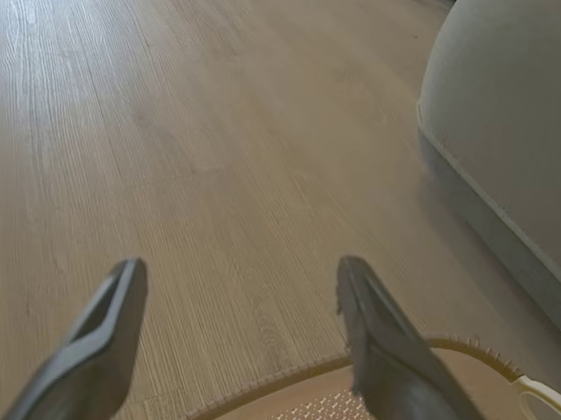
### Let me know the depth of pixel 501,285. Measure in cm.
60.8 cm.

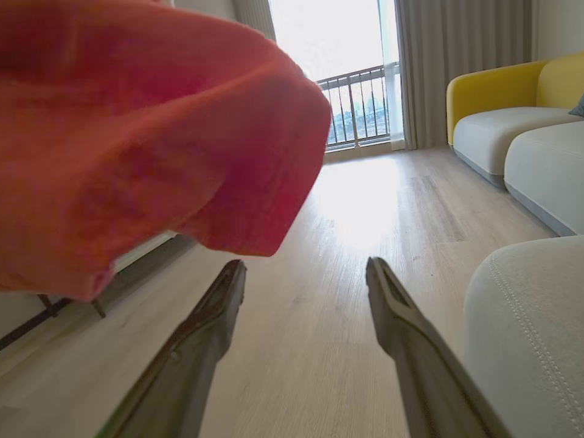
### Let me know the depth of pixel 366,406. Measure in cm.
64.1 cm.

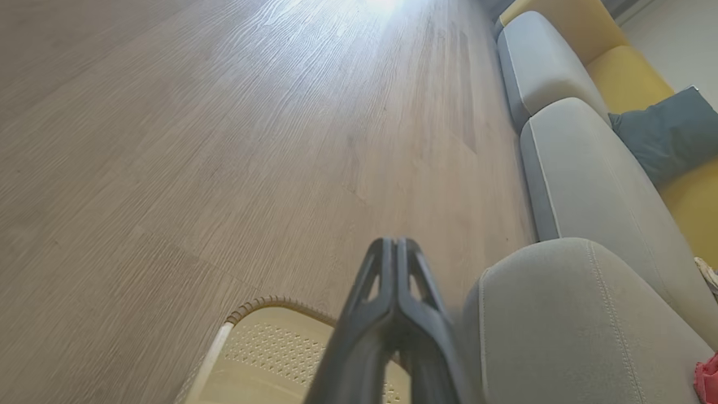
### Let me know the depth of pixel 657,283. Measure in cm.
90.3 cm.

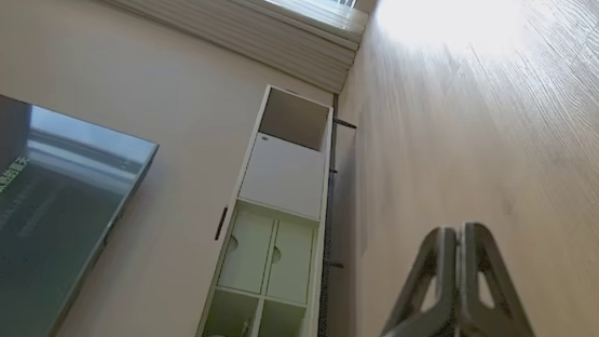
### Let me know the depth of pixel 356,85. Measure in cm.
341.5 cm.

